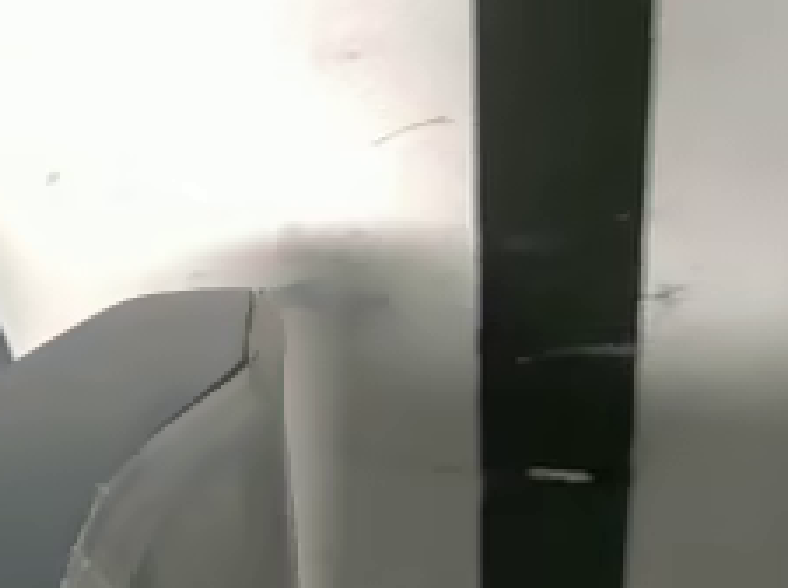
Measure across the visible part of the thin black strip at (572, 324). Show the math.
True size ≈ 1.9 cm
Endpoints: (481, 322), (635, 327)
Size in pixels = √((635 − 481)² + (327 − 322)²) = 154 px
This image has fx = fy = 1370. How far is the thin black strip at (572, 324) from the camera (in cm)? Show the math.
Depth = focal length × true size / size in pixels = 1370 × 1.9 / 154 = 16.9 cm
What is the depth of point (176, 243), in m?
0.177
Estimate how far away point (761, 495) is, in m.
0.176
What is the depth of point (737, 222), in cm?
16.0
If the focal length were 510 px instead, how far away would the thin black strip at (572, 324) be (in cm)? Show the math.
Depth = focal length × true size / size in pixels = 510 × 1.9 / 154 = 6.3 cm
